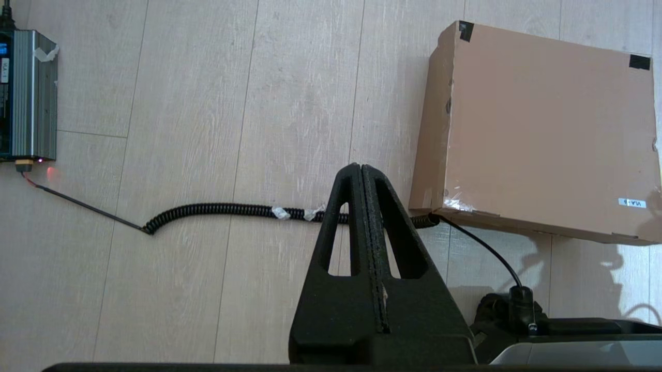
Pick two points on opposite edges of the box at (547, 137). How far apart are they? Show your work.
Actual size ≈ 30.6 cm
Opposite edges: (534, 230), (561, 41)
Size in pixels = √((561 - 534)² + (230 - 41)²) = 191 px
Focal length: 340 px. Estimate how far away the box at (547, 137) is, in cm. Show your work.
Distance = focal length · actual size / size in pixels = 340 · 30.6 / 191 = 54.5 cm
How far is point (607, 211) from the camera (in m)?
0.489
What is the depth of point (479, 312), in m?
0.580
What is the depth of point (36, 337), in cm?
58.3
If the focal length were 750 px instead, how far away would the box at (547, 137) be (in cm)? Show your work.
Distance = focal length · actual size / size in pixels = 750 · 30.6 / 191 = 120.2 cm
